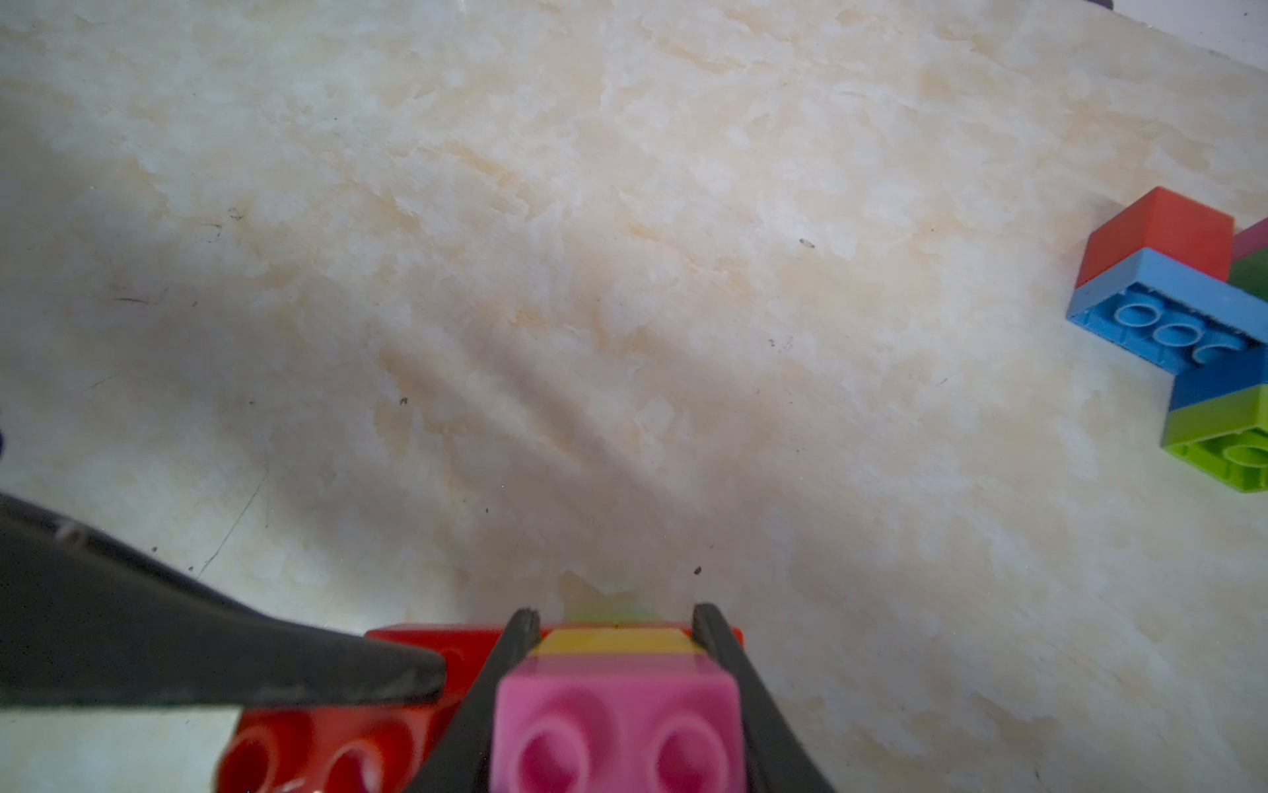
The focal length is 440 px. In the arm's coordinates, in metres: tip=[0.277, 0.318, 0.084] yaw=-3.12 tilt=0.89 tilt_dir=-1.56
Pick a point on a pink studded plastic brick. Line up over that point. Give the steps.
Pink studded plastic brick: pixel (601, 722)
Where the gripper would land: (620, 635)
Offset right in the image ≈ -0.002 m
Offset up in the image ≈ -0.007 m
Image right, in the arm's axes = (cos(yaw), sin(yaw)) = (cos(-3.12), sin(-3.12)) = (-1.000, -0.022)
Image up, in the arm's axes = (-sin(yaw), cos(yaw)) = (0.022, -1.000)
Move = offset right × image right + offset up × image up = -0.002 × (-1.000, -0.022) + (-0.007) × (0.022, -1.000) = (0.002, 0.007) m
New position = tip + move = (0.277, 0.318) + (0.002, 0.007) = (0.279, 0.325) m
Distance to move = √(0.002² + 0.007²) = 0.007 m
Lined up to begin with (within 0.02 m)? 0.007 < 0.02, so yes
